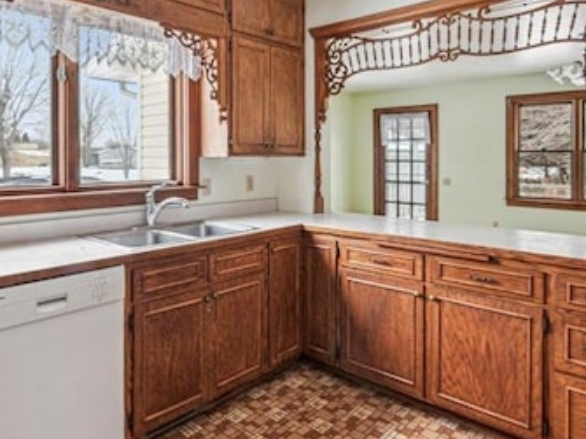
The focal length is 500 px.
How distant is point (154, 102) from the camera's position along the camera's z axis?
3.10 metres

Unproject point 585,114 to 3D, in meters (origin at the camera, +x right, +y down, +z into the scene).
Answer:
(3.54, -1.29, 6.08)

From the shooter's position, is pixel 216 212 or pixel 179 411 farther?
pixel 216 212

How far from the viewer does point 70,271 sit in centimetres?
195

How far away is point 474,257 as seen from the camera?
7.99 ft

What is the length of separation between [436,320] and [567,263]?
2.27 ft

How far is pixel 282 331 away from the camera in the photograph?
9.89 feet

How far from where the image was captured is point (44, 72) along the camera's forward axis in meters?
2.51

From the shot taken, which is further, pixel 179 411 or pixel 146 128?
pixel 146 128

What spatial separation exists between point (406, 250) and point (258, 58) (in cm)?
157

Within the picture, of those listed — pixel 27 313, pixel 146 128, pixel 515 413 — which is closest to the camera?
pixel 27 313

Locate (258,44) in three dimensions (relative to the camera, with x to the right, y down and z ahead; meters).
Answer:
(-0.23, -1.16, 3.17)

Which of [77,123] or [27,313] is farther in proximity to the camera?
[77,123]

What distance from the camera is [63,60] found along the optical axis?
2.53 metres

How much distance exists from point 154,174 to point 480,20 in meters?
2.14

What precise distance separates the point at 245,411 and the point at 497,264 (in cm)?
146

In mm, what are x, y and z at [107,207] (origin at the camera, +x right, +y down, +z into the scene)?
(-1049, -75, 2755)

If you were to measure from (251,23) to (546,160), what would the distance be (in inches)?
190

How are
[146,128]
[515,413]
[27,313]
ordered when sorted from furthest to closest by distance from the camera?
[146,128] → [515,413] → [27,313]

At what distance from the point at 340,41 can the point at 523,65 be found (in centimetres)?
326

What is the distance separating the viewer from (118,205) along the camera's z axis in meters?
2.80

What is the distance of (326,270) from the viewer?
9.91 feet

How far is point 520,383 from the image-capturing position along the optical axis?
2.36 metres
